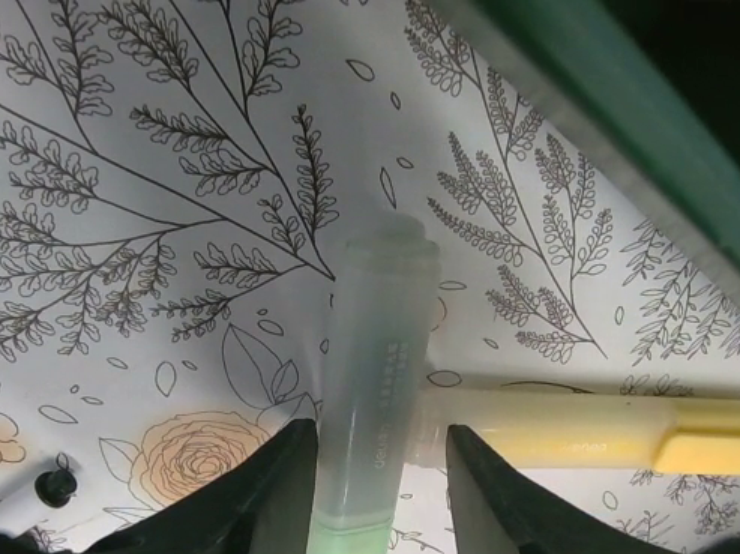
Operator: If a tracker's offset is estimated x minus true x (rightward positive), and it put the estimate on the green highlighter at pixel [374, 436] when the truth was the yellow highlighter at pixel [622, 433], is the offset positive or negative?
Robot: Negative
Operator: Which way in the image should the yellow highlighter at pixel [622, 433] be dragged so it ends up nearer the green highlighter at pixel [374, 436], left or right?
Robot: Left
